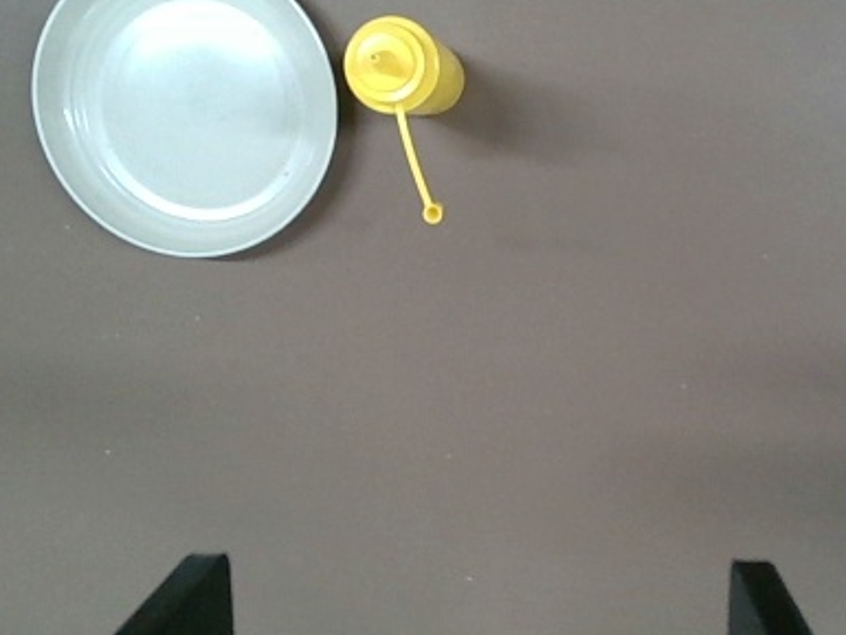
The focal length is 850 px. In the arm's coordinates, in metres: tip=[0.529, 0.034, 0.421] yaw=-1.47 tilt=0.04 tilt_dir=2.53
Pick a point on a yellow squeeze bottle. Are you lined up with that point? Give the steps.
Yellow squeeze bottle: pixel (398, 69)
Spot straight below the gripper: (540, 264)
Gap right in the picture ≈ -0.064 m
Gap up in the picture ≈ 0.119 m
Picture right, in the arm's axes = (cos(yaw), sin(yaw)) = (cos(-1.47), sin(-1.47)) = (0.101, -0.995)
Picture up, in the arm's axes = (-sin(yaw), cos(yaw)) = (0.995, 0.101)
Move = gap right * picture right + gap up * picture up = -0.064 * (0.101, -0.995) + 0.119 * (0.995, 0.101) = (0.112, 0.076) m
Goal = tip + move = (0.529, 0.034) + (0.112, 0.076) = (0.641, 0.110) m
Distance to move = sqrt(0.112^2 + 0.076^2) = 0.135 m
Lined up (within 0.02 m)? 0.135 >= 0.02, so no
